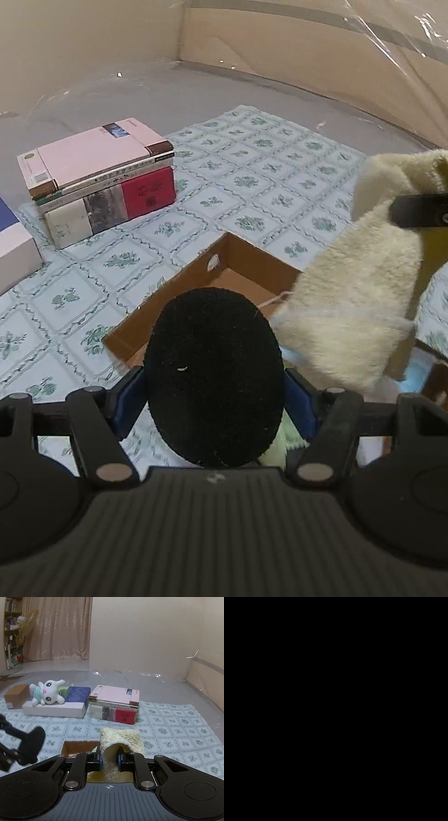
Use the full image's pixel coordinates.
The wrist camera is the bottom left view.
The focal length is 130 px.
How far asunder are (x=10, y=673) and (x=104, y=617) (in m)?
1.386

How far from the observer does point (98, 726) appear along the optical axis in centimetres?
57.1

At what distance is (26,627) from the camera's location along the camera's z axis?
3.898 feet

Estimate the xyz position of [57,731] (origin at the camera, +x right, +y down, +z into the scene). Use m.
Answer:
(-0.239, 0.095, 0.524)

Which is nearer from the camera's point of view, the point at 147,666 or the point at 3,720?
the point at 3,720

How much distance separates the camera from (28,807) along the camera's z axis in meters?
0.032

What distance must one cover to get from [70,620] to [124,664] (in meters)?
1.255

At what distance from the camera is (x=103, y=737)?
0.114 meters

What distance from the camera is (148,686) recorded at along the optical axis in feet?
3.456

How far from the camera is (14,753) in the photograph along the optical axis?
0.135 m

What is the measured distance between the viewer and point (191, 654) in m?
1.252

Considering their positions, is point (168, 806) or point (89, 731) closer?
point (168, 806)

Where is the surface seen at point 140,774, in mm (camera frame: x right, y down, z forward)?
(16, 36, 63)

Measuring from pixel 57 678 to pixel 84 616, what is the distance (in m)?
1.260

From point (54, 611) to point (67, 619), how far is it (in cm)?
29.9

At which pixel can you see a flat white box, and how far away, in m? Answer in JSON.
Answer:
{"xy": [54, 708], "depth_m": 0.583}

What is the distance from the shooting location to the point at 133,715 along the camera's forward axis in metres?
0.578
